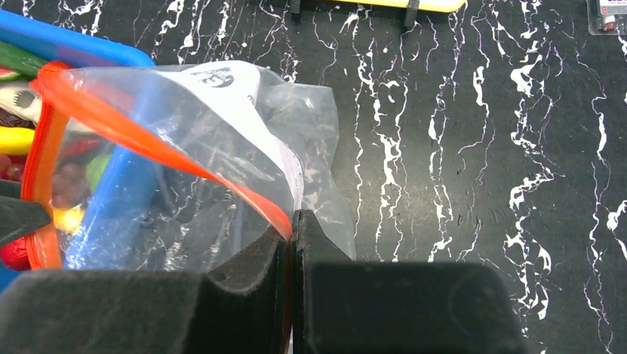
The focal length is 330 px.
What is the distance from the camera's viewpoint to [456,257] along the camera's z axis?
37.8 cm

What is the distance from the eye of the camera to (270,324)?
81 mm

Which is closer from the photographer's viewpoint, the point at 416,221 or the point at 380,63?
the point at 416,221

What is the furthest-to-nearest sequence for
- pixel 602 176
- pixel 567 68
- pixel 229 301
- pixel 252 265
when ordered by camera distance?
pixel 567 68
pixel 602 176
pixel 252 265
pixel 229 301

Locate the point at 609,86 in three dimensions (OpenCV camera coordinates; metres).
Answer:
(0.361, -0.110, 0.398)

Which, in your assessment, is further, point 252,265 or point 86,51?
point 86,51

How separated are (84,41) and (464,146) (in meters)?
0.427

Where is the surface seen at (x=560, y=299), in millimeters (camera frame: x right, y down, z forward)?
(275, 137, 362)

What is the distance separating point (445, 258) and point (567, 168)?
182mm

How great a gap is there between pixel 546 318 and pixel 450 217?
149mm

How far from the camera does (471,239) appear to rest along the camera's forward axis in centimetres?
38.0

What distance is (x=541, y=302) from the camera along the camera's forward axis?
363 mm

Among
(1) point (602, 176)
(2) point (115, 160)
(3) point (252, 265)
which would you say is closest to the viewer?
(3) point (252, 265)

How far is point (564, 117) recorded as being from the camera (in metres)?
0.396

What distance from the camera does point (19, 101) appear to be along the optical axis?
354 millimetres

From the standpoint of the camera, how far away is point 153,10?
18.17 inches

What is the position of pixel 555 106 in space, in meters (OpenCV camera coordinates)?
(0.296, -0.086, 0.399)

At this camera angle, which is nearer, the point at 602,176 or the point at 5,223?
the point at 5,223

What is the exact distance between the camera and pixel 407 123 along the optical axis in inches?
16.08

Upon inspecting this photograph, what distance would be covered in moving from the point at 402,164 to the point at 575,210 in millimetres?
204

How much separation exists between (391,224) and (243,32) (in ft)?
1.055

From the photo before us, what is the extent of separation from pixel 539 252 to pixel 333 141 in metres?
0.270

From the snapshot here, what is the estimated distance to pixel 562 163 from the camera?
387 millimetres
